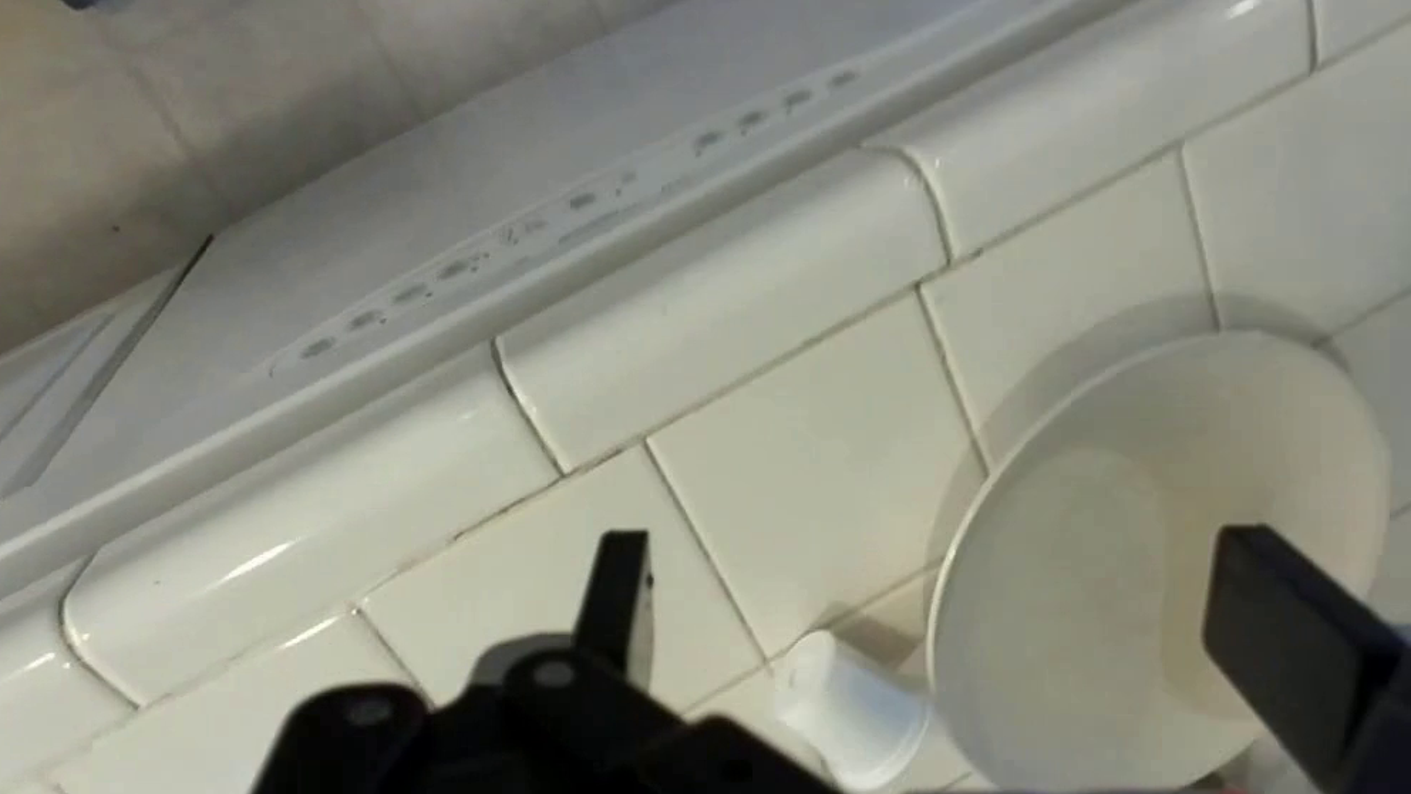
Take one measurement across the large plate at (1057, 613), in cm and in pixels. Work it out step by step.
Real size ≈ 21.4 cm
Edge pixels: (991, 781), (1319, 353)
Size in the image = √((1319 - 991)² + (781 - 353)²) = 539 px
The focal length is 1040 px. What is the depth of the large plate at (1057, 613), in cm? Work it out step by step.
Depth = focal length × real size / size in the image = 1040 × 21.4 / 539 = 41.3 cm
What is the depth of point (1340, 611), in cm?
12.8
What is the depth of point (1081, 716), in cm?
43.4
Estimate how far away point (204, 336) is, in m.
0.613
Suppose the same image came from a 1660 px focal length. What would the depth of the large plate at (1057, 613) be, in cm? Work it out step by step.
Depth = focal length × real size / size in the image = 1660 × 21.4 / 539 = 65.9 cm
